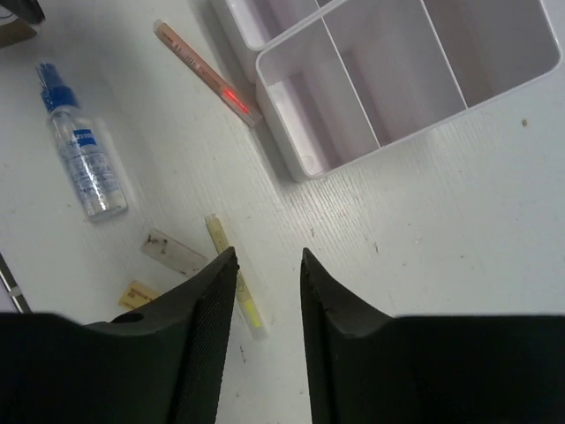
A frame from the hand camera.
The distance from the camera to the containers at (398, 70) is 256 millimeters.
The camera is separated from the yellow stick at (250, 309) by 306 millimeters.
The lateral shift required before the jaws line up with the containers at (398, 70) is 92 millimeters right.
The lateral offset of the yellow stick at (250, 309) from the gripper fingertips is 23 millimeters left.
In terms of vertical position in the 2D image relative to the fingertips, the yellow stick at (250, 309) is further down.
